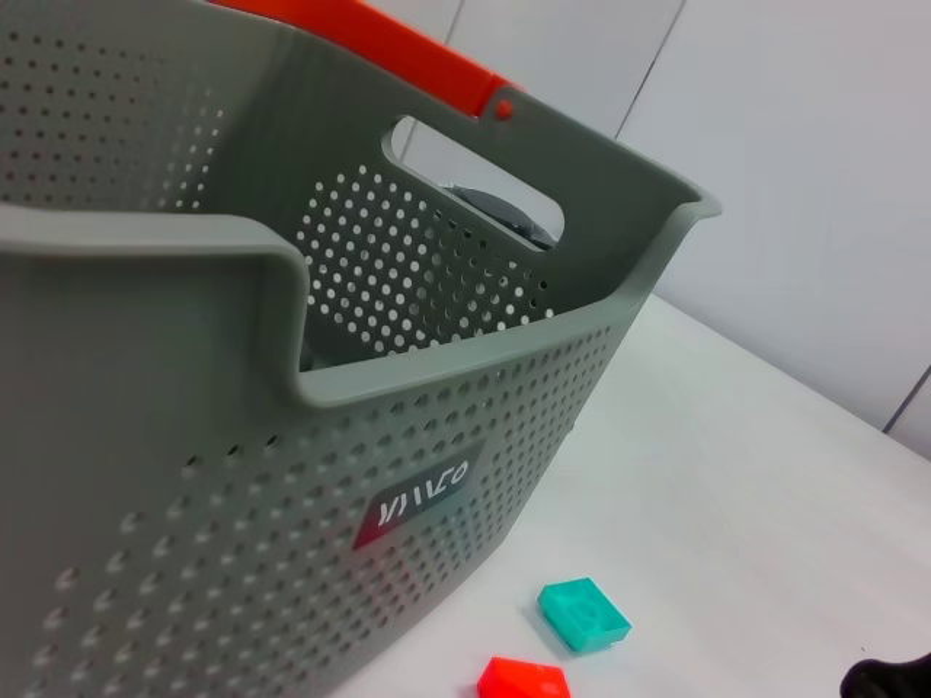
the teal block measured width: 1.4 inches
